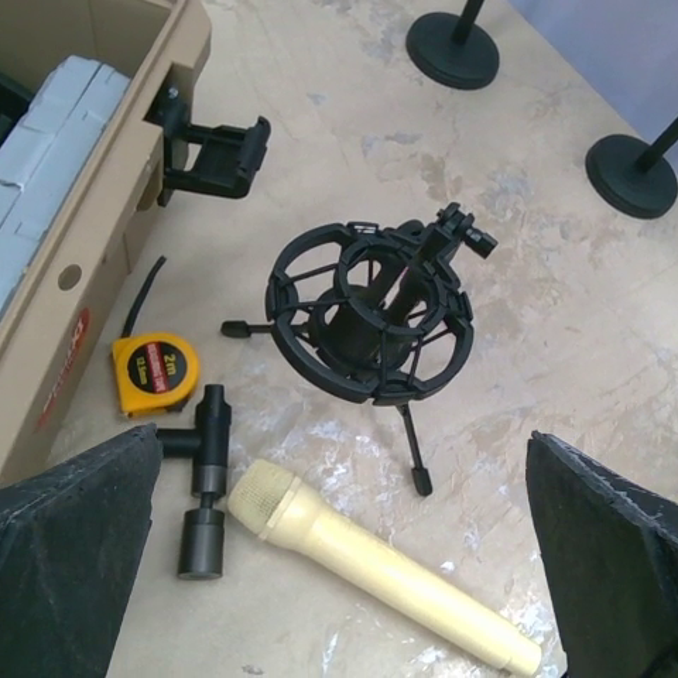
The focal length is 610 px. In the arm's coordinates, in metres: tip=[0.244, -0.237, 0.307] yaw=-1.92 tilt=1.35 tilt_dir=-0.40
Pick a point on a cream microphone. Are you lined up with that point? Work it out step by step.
Cream microphone: at (281, 509)
Spot straight below the gripper: (254, 590)
Error right in the image ≈ 0.009 m
Error up in the image ≈ 0.042 m
Image right, in the arm's axes = (cos(yaw), sin(yaw)) = (cos(-1.92), sin(-1.92)) = (-0.342, -0.940)
Image up, in the arm's axes = (-sin(yaw), cos(yaw)) = (0.940, -0.342)
Move = error right × image right + error up × image up = 0.009 × (-0.342, -0.940) + 0.042 × (0.940, -0.342) = (0.036, -0.023) m
New position = tip + move = (0.244, -0.237) + (0.036, -0.023) = (0.280, -0.260) m
Length of the move = √(0.036² + (-0.023)²) = 0.043 m
Lined up (within 0.02 m)? 0.043 ≥ 0.02, so no
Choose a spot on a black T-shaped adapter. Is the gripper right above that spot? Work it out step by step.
Black T-shaped adapter: at (198, 444)
Spot straight below the gripper: (254, 590)
Error right in the image ≈ -0.048 m
Error up in the image ≈ 0.088 m
Image right, in the arm's axes = (cos(yaw), sin(yaw)) = (cos(-1.92), sin(-1.92)) = (-0.342, -0.940)
Image up, in the arm's axes = (-sin(yaw), cos(yaw)) = (0.940, -0.342)
Move = error right × image right + error up × image up = -0.048 × (-0.342, -0.940) + 0.088 × (0.940, -0.342) = (0.099, 0.015) m
New position = tip + move = (0.244, -0.237) + (0.099, 0.015) = (0.343, -0.222) m
Length of the move = √(0.099² + 0.015²) = 0.100 m
Lined up (within 0.02 m)? 0.100 ≥ 0.02, so no
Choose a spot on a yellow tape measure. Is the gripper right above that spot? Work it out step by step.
Yellow tape measure: at (157, 366)
Spot straight below the gripper: (254, 590)
Error right in the image ≈ -0.083 m
Error up in the image ≈ 0.140 m
Image right, in the arm's axes = (cos(yaw), sin(yaw)) = (cos(-1.92), sin(-1.92)) = (-0.342, -0.940)
Image up, in the arm's axes = (-sin(yaw), cos(yaw)) = (0.940, -0.342)
Move = error right × image right + error up × image up = -0.083 × (-0.342, -0.940) + 0.140 × (0.940, -0.342) = (0.160, 0.030) m
New position = tip + move = (0.244, -0.237) + (0.160, 0.030) = (0.404, -0.207) m
Length of the move = √(0.160² + 0.030²) = 0.163 m
Lined up (within 0.02 m)? 0.163 ≥ 0.02, so no
